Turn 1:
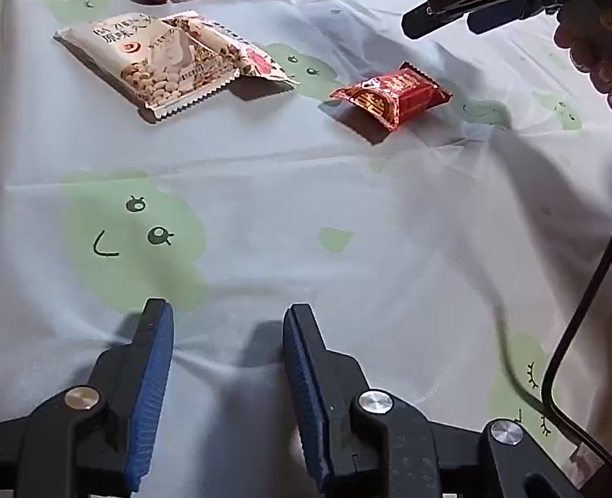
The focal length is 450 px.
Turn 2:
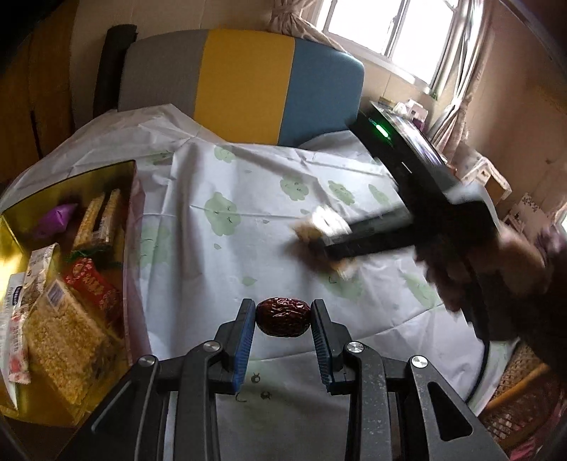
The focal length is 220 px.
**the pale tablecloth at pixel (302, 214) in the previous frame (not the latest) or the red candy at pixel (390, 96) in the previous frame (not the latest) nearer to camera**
The pale tablecloth

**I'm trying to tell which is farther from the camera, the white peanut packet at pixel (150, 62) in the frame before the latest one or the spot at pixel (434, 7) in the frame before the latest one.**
The spot at pixel (434, 7) in the frame before the latest one

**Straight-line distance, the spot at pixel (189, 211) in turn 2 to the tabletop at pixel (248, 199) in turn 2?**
8.2 centimetres

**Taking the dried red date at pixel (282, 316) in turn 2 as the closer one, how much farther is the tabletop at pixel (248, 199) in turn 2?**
16.6 centimetres

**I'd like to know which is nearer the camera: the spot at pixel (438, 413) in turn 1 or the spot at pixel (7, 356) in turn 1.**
The spot at pixel (7, 356) in turn 1

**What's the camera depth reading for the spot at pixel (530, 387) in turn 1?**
15.2 centimetres

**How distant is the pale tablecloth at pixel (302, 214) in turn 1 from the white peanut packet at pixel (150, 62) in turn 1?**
9.8 centimetres

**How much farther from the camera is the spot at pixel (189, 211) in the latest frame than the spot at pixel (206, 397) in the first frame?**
11.5 centimetres

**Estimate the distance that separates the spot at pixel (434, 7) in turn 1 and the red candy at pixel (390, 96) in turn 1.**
6.2 centimetres

